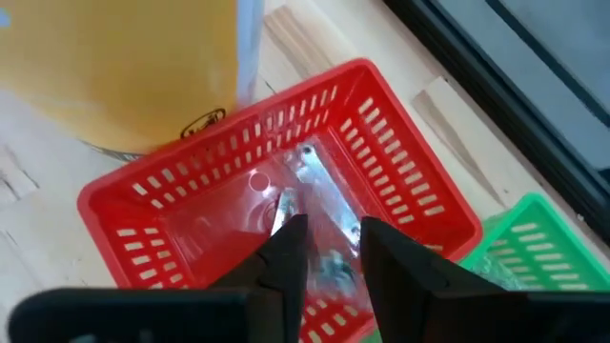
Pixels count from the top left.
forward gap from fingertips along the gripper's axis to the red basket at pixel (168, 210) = 6.1 centimeters
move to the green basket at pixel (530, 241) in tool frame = Right by 12.3 centimeters / down by 4.6 centimeters / forward by 6.1 centimeters
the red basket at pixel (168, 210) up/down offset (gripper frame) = Down by 2.5 centimeters
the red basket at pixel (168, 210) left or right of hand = Left
